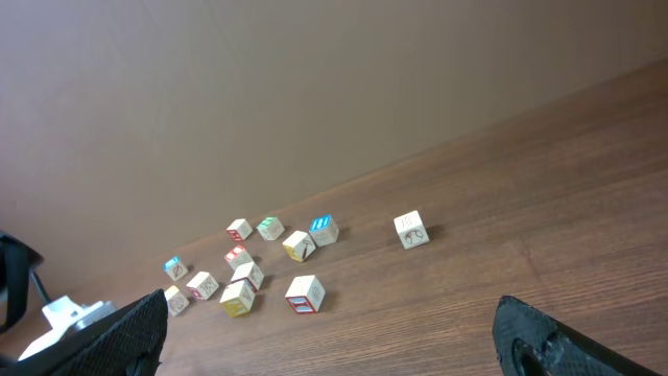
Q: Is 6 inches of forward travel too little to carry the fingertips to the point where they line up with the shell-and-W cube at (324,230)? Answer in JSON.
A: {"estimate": true}
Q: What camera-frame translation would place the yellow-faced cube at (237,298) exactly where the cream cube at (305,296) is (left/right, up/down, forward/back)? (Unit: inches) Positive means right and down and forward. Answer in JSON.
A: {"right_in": 3.5, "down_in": -0.9, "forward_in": -2.3}
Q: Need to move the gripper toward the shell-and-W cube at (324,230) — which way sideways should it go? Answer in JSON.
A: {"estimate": "left"}
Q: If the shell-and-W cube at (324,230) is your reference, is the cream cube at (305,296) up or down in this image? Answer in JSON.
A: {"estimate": "down"}
